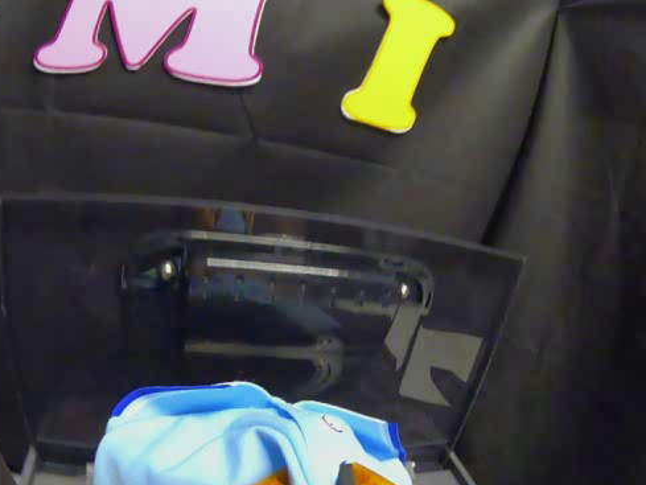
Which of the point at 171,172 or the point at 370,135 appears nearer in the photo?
the point at 171,172

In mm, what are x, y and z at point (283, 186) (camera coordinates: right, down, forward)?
(-64, -104, 697)

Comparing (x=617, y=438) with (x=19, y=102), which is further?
(x=617, y=438)

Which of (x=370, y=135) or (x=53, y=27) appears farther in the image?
(x=370, y=135)

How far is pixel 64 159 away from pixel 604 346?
0.967 meters

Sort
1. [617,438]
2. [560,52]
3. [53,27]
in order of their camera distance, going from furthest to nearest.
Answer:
1. [560,52]
2. [617,438]
3. [53,27]

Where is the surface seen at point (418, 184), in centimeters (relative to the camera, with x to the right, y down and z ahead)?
(17.6, -12.7, 79.2)

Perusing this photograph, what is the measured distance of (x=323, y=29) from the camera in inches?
24.84

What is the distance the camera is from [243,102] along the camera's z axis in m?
0.628

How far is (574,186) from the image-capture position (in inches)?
29.51

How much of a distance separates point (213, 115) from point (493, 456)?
949 mm

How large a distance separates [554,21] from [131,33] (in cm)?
88.6

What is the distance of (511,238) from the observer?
860 mm

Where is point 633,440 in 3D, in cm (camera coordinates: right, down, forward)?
(55.7, 38.1, 54.2)

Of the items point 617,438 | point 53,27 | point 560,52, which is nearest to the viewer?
point 53,27

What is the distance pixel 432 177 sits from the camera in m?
0.799

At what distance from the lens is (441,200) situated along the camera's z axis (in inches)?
32.51

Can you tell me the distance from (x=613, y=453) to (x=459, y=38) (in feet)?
3.079

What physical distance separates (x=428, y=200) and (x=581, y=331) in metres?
0.413

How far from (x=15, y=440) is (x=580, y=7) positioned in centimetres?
161.3

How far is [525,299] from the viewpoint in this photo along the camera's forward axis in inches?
32.07

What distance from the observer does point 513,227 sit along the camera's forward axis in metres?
0.858

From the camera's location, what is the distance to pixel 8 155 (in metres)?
0.508
